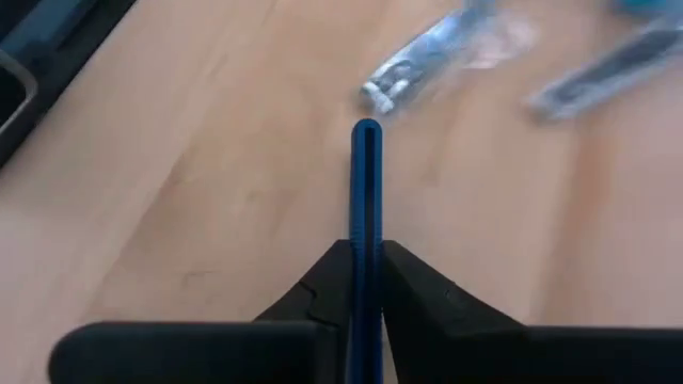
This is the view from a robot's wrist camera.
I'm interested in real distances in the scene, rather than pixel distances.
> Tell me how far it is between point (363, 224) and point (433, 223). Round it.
roughly 3 cm
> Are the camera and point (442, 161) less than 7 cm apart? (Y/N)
N
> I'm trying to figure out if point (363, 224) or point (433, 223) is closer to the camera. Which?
point (363, 224)
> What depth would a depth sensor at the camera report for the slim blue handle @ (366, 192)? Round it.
roughly 11 cm
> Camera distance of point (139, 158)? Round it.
roughly 13 cm
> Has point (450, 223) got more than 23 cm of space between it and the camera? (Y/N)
N
